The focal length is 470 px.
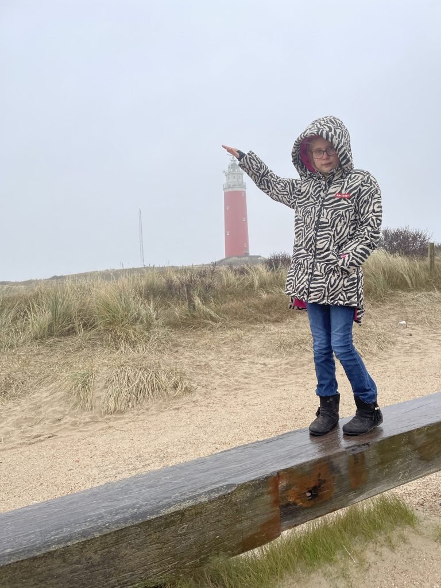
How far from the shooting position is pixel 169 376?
576 cm

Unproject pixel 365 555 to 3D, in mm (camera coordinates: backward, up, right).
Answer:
(-2041, -1147, 636)

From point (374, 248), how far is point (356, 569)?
4.69 feet

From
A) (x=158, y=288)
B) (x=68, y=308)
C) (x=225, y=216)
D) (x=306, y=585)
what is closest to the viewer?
(x=306, y=585)

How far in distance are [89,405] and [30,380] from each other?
47.0 inches

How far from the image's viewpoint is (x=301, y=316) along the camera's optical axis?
8.46 meters

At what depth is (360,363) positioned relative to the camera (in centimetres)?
245

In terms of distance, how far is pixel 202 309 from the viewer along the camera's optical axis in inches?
325

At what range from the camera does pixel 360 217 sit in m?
2.39

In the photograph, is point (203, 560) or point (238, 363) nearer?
point (203, 560)

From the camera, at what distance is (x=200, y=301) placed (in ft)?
28.5

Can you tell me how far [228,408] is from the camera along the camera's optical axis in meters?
5.17

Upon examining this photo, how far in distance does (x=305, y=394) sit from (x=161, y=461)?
214cm

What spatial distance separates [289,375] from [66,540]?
5064 mm

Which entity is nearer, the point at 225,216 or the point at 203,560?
the point at 203,560

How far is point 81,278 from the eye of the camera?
32.8 feet

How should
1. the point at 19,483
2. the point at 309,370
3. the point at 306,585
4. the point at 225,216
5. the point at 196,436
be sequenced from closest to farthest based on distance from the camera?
the point at 306,585
the point at 19,483
the point at 196,436
the point at 309,370
the point at 225,216

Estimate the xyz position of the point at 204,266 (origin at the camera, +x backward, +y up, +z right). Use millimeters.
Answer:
(-14812, 868, -502)

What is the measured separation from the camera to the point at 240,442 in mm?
4230

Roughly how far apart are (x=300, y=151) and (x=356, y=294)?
2.98ft

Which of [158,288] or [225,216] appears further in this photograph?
[225,216]

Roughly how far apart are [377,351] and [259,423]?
2945 millimetres

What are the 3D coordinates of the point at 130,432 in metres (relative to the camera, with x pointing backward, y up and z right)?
(-4.67, -1.39, -0.90)
